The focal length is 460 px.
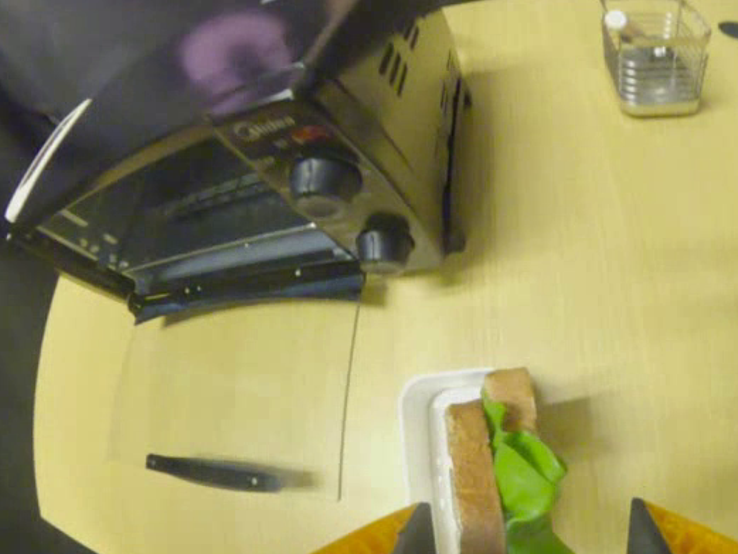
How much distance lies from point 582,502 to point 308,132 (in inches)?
10.77

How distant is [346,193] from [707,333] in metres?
0.24

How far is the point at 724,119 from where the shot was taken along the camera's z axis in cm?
29.7

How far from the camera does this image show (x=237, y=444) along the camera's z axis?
0.35 metres

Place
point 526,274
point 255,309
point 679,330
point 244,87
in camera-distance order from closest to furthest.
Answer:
1. point 244,87
2. point 679,330
3. point 526,274
4. point 255,309

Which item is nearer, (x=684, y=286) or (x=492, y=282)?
(x=684, y=286)

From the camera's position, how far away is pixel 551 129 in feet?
1.20

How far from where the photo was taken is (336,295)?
1.134ft

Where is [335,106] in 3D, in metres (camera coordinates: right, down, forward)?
(-0.022, -0.090, 0.207)

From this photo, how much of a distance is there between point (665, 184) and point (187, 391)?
456mm

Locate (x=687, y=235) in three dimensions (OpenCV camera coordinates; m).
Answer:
(0.215, -0.040, 0.266)

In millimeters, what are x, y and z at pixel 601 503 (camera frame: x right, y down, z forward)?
(126, 152, 213)

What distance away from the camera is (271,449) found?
0.34 metres

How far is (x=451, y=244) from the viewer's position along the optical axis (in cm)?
33.5

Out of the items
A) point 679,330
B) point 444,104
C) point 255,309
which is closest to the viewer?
point 679,330

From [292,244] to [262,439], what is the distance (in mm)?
173

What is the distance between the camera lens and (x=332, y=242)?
343mm

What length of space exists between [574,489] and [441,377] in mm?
114

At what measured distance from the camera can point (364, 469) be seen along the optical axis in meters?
0.29

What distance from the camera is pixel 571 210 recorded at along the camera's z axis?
31.5 cm

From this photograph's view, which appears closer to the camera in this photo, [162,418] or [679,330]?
[679,330]

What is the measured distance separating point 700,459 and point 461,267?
22.2 centimetres

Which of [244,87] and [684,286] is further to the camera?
[684,286]
